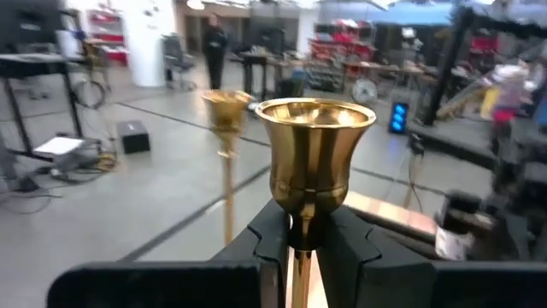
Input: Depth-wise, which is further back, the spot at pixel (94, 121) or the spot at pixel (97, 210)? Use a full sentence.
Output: Of the two, the spot at pixel (94, 121) and the spot at pixel (97, 210), the farther is the spot at pixel (94, 121).
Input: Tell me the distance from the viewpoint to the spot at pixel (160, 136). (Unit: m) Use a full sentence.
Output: The camera is separated from the spot at pixel (160, 136) by 3.53 m.
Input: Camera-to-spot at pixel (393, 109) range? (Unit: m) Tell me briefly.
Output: The spot at pixel (393, 109) sits 4.30 m from the camera.
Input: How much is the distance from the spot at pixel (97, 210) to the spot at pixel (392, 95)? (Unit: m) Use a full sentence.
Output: The distance of the spot at pixel (97, 210) from the spot at pixel (392, 95) is about 4.46 m.
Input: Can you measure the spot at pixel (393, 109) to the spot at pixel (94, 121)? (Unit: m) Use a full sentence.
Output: The segment joining the spot at pixel (393, 109) and the spot at pixel (94, 121) has a length of 4.34 m.
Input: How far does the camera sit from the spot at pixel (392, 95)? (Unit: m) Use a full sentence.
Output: Seen from the camera, the spot at pixel (392, 95) lies at a depth of 4.66 m.
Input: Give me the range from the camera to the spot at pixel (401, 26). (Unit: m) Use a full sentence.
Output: Measured from the camera, the spot at pixel (401, 26) is 4.41 m away.
